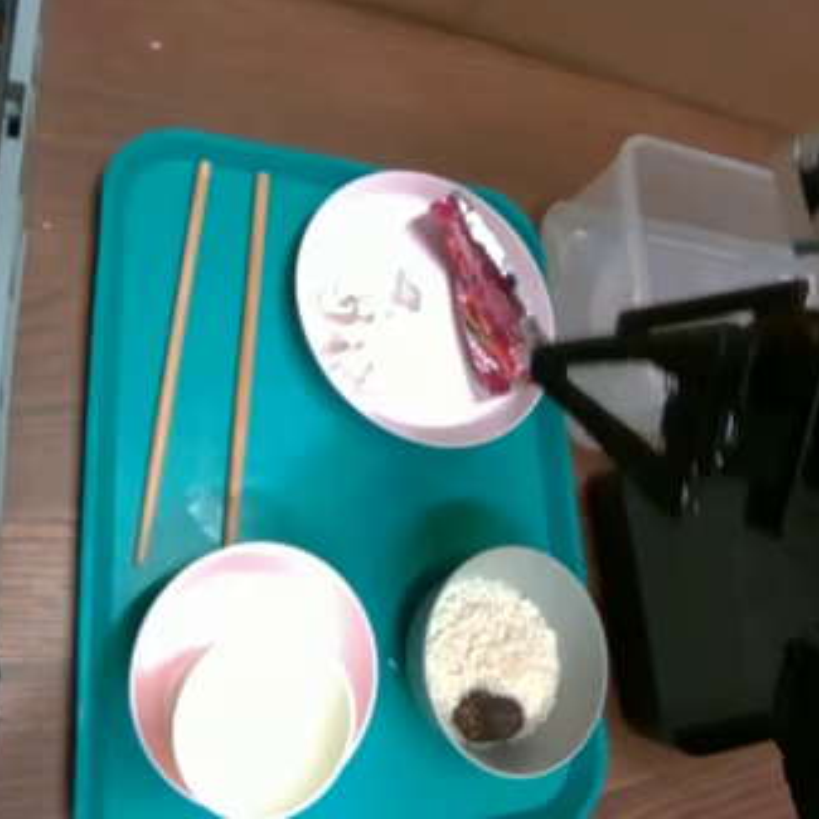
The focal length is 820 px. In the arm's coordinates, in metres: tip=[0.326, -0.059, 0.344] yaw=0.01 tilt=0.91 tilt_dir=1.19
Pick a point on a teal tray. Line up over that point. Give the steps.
Teal tray: at (389, 505)
Spot straight below the gripper: (58, 666)
Gap right in the picture ≈ 0.172 m
Gap up in the picture ≈ 0.093 m
Picture right, in the arm's axes = (cos(yaw), sin(yaw)) = (cos(0.01), sin(0.01)) = (1.000, 0.010)
Picture up, in the arm's axes = (-sin(yaw), cos(yaw)) = (-0.010, 1.000)
Move = gap right · picture right + gap up · picture up = 0.172 · (1.000, 0.010) + 0.093 · (-0.010, 1.000) = (0.171, 0.095) m
Target = tip + move = (0.326, -0.059) + (0.171, 0.095) = (0.497, 0.036) m
Length of the move = √(0.171² + 0.095²) = 0.196 m
Already lined up (within 0.02 m)? 0.196 ≥ 0.02, so no
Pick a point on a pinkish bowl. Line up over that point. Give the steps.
Pinkish bowl: at (260, 583)
Spot straight below the gripper: (58, 666)
Gap right in the picture ≈ 0.084 m
Gap up in the picture ≈ 0.040 m
Picture right, in the arm's axes = (cos(yaw), sin(yaw)) = (cos(0.01), sin(0.01)) = (1.000, 0.010)
Picture up, in the arm's axes = (-sin(yaw), cos(yaw)) = (-0.010, 1.000)
Move = gap right · picture right + gap up · picture up = 0.084 · (1.000, 0.010) + 0.040 · (-0.010, 1.000) = (0.084, 0.041) m
Target = tip + move = (0.326, -0.059) + (0.084, 0.041) = (0.410, -0.018) m
Length of the move = √(0.084² + 0.041²) = 0.093 m
Already lined up (within 0.02 m)? 0.093 ≥ 0.02, so no
